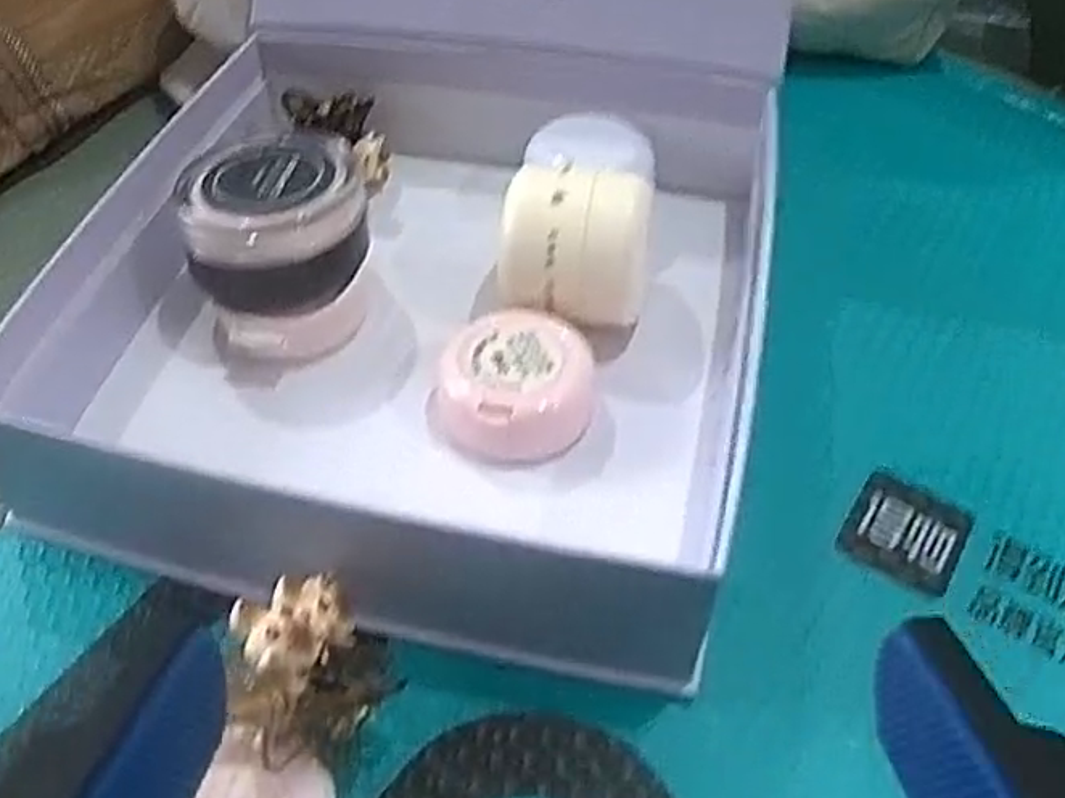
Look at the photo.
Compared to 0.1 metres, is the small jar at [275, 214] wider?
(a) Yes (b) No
(b)
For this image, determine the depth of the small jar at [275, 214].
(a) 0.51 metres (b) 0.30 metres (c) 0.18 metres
(b)
